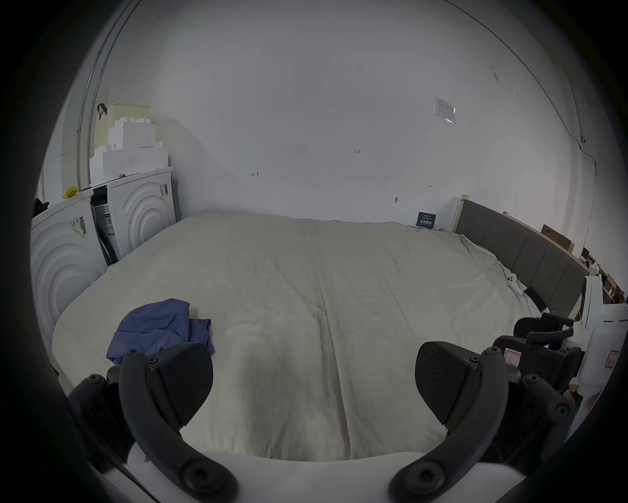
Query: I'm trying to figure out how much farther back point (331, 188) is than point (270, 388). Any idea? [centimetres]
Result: 90.2 cm
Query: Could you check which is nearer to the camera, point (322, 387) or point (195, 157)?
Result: point (322, 387)
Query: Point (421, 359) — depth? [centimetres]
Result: 7.8 cm
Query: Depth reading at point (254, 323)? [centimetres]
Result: 39.5 cm
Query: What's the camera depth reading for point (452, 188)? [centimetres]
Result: 117.1 cm
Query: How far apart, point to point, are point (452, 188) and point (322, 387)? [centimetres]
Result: 160.7 cm
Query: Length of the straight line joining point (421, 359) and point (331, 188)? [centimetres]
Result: 119.2 cm
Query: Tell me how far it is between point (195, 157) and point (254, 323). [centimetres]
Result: 123.7 cm
